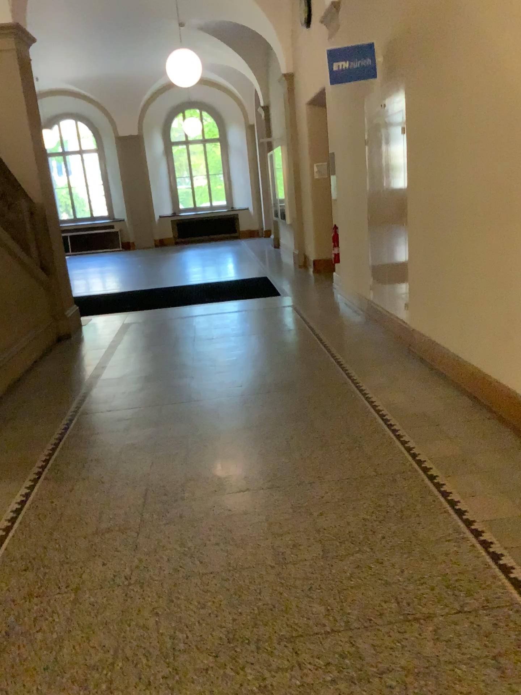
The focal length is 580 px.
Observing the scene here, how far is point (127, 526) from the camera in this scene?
2.68m

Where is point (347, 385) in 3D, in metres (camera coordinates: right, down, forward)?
(0.64, 0.33, 4.22)

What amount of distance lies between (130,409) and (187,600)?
214 cm

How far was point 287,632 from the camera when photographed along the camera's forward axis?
1.97 metres

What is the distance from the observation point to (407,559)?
2283 millimetres

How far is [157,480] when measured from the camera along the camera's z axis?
122 inches

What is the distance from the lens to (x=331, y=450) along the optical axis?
10.7ft

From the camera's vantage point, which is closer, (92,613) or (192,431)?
(92,613)

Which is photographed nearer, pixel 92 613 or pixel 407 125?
pixel 92 613

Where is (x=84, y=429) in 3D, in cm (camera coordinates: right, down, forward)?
(-117, 60, 388)

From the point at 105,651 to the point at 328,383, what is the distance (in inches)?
105

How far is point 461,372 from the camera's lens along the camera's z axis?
3900 mm

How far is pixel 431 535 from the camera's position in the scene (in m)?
2.42

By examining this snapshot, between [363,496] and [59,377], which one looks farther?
[59,377]

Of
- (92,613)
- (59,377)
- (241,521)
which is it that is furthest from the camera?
(59,377)

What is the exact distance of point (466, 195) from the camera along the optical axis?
3.62 m

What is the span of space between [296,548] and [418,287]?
2827 mm

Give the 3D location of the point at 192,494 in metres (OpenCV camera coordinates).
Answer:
(-0.34, 0.78, 2.93)

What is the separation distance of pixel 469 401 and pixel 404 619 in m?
2.06

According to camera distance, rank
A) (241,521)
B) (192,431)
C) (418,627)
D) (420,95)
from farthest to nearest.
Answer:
(420,95) > (192,431) > (241,521) > (418,627)

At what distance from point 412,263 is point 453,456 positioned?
2073 mm

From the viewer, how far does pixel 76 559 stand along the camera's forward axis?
8.12 feet

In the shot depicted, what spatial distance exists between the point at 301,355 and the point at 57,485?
2.45m
